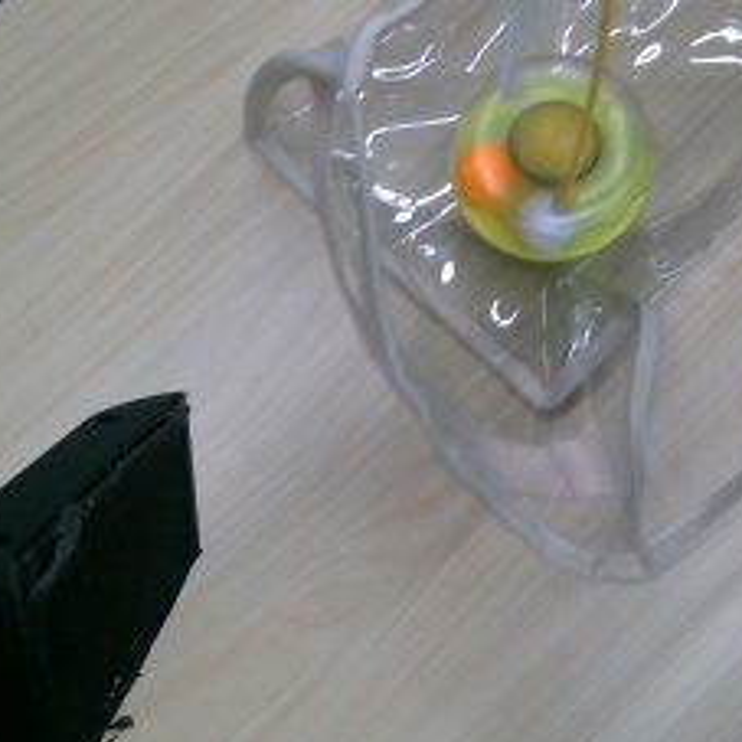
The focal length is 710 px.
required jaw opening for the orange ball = 1.0 inches
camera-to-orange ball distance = 11.9 inches
